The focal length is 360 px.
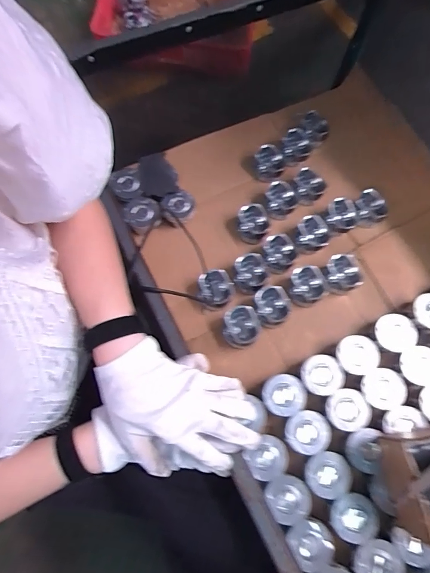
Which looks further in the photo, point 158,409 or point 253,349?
point 253,349

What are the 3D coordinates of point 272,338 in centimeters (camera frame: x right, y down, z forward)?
(11.7, 10.8, 73.2)

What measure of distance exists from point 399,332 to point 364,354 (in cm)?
9.2

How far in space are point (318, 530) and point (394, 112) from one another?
2.990 ft

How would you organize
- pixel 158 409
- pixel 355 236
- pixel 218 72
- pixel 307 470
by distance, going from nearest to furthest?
pixel 158 409 < pixel 307 470 < pixel 355 236 < pixel 218 72

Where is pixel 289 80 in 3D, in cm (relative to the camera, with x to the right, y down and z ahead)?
(29.5, -81.8, 140.8)

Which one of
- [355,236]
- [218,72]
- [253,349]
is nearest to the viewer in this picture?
[253,349]

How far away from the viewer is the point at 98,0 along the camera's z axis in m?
1.378

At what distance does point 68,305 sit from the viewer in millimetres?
370

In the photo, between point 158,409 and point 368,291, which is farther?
point 368,291

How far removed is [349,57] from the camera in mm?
920

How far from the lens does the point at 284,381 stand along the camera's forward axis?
0.669m

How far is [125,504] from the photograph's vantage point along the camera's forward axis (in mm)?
941

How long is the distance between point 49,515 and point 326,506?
713mm

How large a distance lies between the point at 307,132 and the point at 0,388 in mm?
863

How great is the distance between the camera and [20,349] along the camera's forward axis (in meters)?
0.299

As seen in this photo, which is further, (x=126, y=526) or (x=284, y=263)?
(x=126, y=526)

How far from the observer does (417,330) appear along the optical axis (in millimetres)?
731

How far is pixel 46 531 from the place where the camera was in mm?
907

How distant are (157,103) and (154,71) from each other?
115mm

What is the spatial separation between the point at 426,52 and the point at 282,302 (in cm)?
60.7

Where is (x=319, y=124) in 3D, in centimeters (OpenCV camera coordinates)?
(26.3, -40.9, 89.6)

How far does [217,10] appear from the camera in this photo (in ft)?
2.047
